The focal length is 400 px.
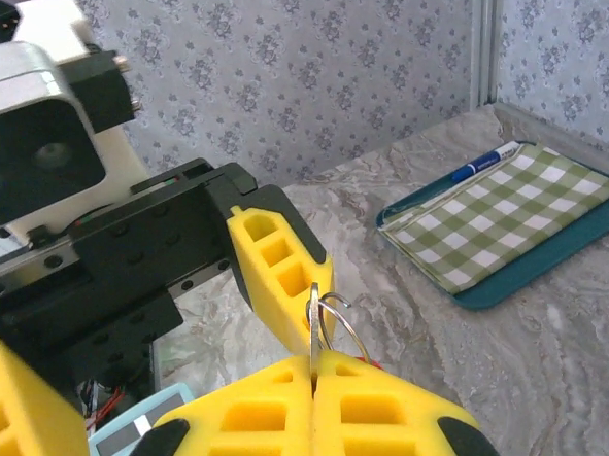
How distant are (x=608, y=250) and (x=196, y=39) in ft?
2.105

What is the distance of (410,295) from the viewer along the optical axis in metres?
0.509

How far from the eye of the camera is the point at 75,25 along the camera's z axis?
117 millimetres

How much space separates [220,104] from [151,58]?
0.415 feet

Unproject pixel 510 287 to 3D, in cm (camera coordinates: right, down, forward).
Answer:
(24.4, 7.1, 47.4)

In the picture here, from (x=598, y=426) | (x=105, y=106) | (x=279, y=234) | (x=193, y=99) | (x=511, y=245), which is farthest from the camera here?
(x=193, y=99)

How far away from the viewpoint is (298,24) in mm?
653

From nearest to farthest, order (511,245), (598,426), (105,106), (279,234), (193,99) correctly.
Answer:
1. (105,106)
2. (279,234)
3. (598,426)
4. (511,245)
5. (193,99)

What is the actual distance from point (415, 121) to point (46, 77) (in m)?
0.821

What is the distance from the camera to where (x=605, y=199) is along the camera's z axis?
20.71 inches

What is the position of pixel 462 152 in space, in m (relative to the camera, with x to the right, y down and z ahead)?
(0.277, -0.132, 0.702)

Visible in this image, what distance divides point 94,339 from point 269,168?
0.646m

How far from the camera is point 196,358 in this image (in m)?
0.520

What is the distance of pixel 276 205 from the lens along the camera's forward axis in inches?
6.05

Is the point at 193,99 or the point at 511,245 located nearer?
the point at 511,245

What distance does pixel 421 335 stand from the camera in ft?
1.527

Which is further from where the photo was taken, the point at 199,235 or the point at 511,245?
the point at 511,245

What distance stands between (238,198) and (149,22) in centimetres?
55.7

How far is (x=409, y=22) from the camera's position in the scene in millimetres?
712

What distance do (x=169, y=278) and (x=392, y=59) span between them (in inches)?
27.39

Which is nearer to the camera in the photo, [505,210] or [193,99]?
[505,210]

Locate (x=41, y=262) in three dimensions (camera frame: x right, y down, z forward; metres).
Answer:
(-0.095, 0.013, 0.145)

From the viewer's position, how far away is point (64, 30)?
0.114 meters
